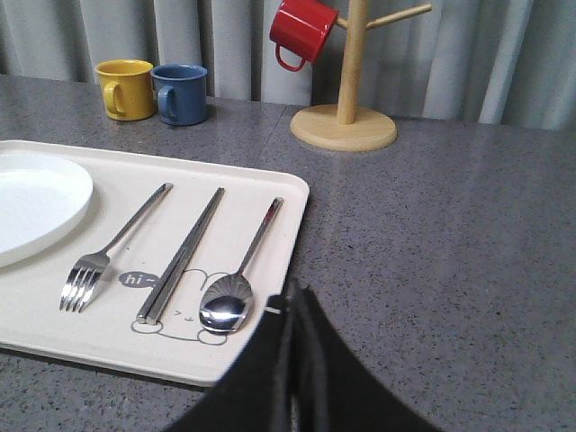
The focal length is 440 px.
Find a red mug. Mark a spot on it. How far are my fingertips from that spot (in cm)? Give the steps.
Where the fingertips would meet: pixel (296, 327), depth ≈ 11.7 cm
Red mug: pixel (302, 22), depth ≈ 54.6 cm
Ahead = object depth − fingertip depth = 54.6 − 11.7 = 42.9 cm
Right of the fingertips ≈ 1.9 cm
Down from the fingertips ≈ -25.6 cm
Distance = √(ahead² + right² + down²) = √(42.9² + 1.9² + (-25.6)²) = 50.0 cm
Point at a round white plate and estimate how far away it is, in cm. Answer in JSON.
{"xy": [45, 189], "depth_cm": 44.8}
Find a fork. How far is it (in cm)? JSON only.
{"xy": [88, 267], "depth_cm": 33.4}
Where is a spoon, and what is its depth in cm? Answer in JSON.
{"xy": [227, 301], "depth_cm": 31.9}
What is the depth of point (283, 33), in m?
0.561
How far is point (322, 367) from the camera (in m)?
0.078
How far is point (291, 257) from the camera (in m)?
0.367
